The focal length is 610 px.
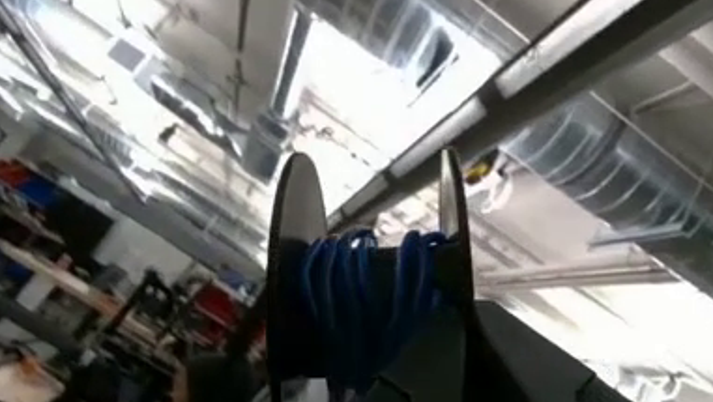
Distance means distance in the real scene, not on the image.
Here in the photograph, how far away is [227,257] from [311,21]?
250.3cm

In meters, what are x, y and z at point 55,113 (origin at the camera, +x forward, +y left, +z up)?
(5.207, 2.468, 0.720)

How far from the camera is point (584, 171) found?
267.1 cm

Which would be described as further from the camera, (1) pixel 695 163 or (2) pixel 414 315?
(1) pixel 695 163

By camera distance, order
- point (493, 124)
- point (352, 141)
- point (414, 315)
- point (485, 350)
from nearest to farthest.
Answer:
point (485, 350) < point (414, 315) < point (493, 124) < point (352, 141)

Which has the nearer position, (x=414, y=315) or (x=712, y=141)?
(x=414, y=315)

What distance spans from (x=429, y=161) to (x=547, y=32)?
1.061 metres

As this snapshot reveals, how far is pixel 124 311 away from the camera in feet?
10.954

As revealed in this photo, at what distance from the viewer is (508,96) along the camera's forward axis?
1.819 meters

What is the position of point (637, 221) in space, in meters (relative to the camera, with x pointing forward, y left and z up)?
(2.740, -1.317, -0.096)

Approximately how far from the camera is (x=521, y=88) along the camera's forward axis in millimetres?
1738

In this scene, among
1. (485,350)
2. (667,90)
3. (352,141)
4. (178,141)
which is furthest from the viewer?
(178,141)

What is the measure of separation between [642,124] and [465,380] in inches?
117.55

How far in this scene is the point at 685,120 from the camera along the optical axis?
262.2 centimetres

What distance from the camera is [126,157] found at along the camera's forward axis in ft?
17.210

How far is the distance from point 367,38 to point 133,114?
3198mm

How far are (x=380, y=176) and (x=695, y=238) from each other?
1.572 m

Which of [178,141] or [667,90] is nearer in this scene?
[667,90]

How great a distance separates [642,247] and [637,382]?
1.902 m

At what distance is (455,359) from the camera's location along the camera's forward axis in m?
0.077

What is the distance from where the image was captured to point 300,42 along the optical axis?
11.898 ft

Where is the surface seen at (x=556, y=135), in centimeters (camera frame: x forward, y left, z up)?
(263.1, -88.8, 28.9)

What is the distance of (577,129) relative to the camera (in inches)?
102.78
